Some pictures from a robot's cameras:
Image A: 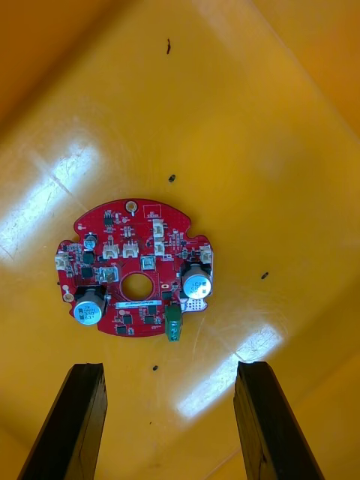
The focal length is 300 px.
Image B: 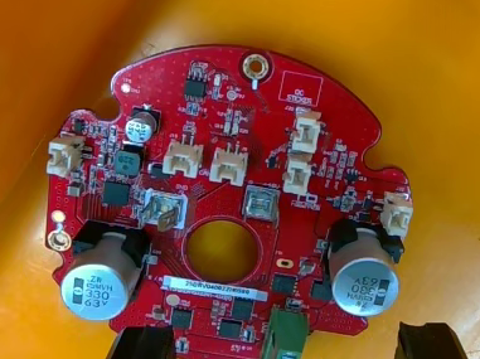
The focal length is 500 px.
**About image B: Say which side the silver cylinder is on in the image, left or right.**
right

